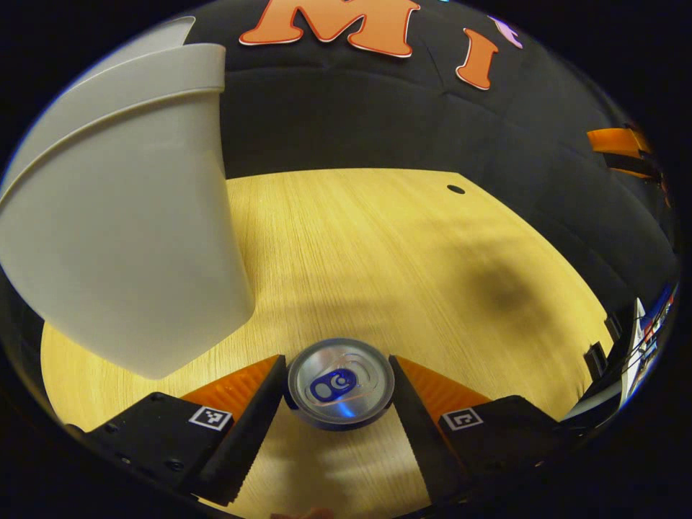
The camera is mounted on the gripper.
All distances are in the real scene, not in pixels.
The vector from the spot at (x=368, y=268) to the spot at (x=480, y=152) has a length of 0.693 metres.
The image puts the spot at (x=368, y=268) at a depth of 0.344 metres.
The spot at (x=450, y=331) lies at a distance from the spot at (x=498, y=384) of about 0.119 metres.
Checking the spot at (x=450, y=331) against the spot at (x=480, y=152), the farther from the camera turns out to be the spot at (x=480, y=152).
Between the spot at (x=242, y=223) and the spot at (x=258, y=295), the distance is 0.181 metres.
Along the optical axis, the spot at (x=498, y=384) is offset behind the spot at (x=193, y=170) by 0.098 metres.
